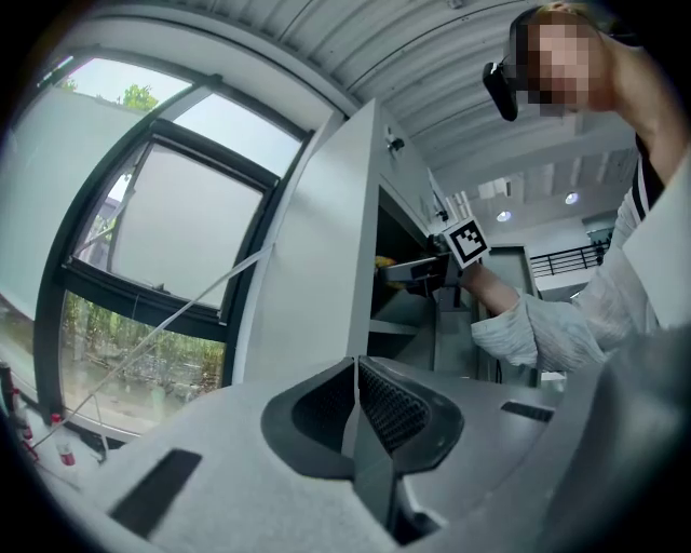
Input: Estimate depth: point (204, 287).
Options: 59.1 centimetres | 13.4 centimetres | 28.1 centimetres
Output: 59.1 centimetres
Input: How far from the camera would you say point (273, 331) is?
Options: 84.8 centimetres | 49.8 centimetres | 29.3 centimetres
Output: 29.3 centimetres
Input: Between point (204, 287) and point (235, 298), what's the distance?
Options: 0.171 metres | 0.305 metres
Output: 0.171 metres
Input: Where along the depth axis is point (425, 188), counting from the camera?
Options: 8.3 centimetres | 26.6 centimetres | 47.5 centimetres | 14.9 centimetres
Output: 47.5 centimetres
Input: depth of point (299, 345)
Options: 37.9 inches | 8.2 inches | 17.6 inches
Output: 8.2 inches
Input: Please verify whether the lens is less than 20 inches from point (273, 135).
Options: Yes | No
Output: No
